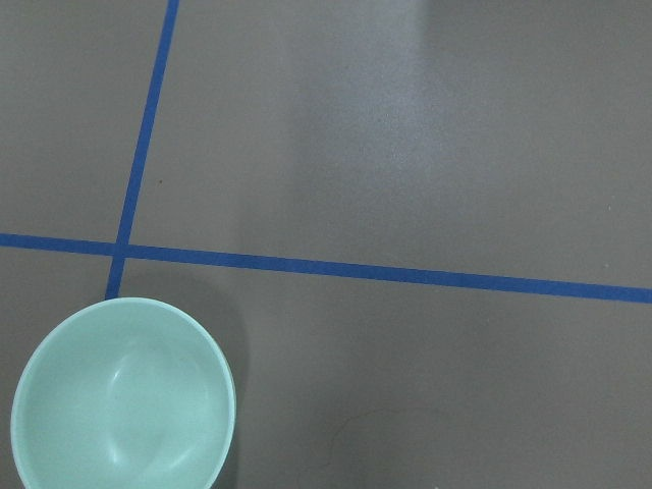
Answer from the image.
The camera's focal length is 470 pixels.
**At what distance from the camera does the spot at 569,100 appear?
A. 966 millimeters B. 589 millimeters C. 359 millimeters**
C

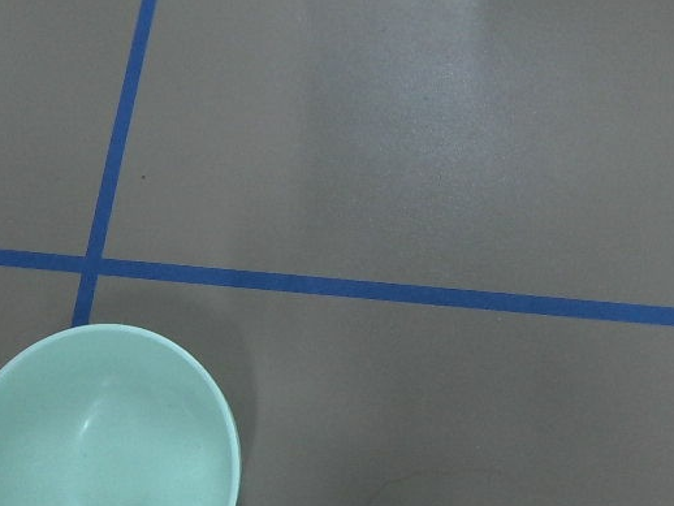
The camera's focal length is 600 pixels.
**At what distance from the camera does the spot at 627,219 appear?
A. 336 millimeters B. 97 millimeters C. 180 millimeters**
A

